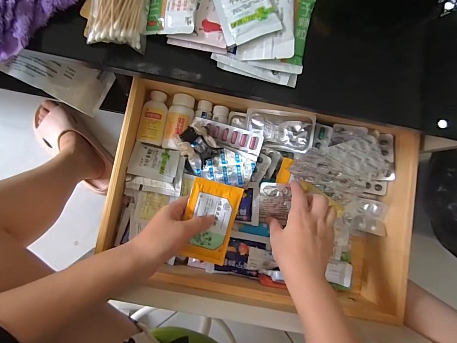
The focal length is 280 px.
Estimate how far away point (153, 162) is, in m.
0.457
